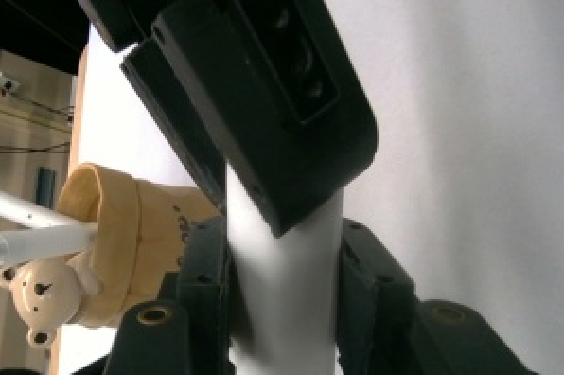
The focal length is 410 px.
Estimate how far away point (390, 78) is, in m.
0.164
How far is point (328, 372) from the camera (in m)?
0.085
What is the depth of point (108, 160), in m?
0.392
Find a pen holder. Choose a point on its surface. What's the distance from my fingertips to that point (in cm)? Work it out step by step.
Where the fingertips would meet: pixel (270, 250), depth ≈ 11.2 cm
Pen holder: pixel (142, 213), depth ≈ 18.5 cm
Forward = object depth - fingertip depth = 18.5 - 11.2 = 7.3 cm
Right of the fingertips ≈ -5.1 cm
Down from the fingertips ≈ -1.3 cm
Straight-line distance = √(forward² + right² + down²) = √(7.3² + (-5.1)² + (-1.3)²) = 9.0 cm
